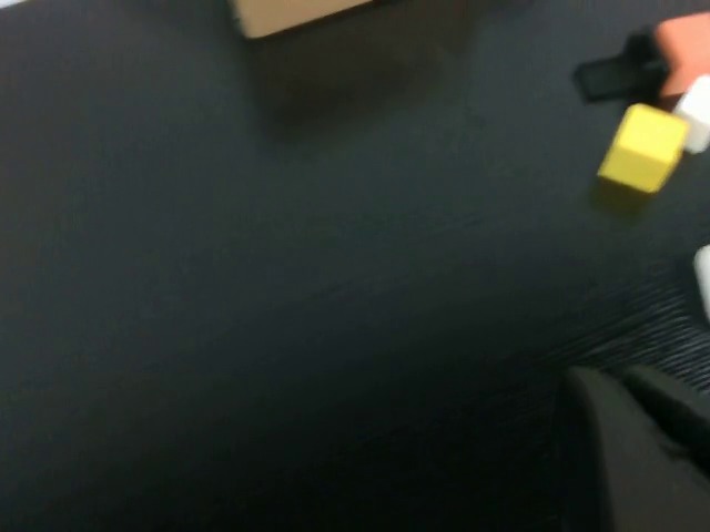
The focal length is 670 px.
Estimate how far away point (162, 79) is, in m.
0.524
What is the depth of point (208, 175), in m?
0.483
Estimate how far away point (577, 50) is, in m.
0.493
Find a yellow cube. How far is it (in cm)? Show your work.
Position in the image: (641, 157)
Opposite edges: (629, 186), (663, 112)
Apparent size = sqrt((663 - 629)^2 + (186 - 112)^2) = 81 px
Real size ≈ 5.0 cm
Distance from the camera = focal length * real size / apparent size = 670 * 5.0 / 81 = 41.4 cm
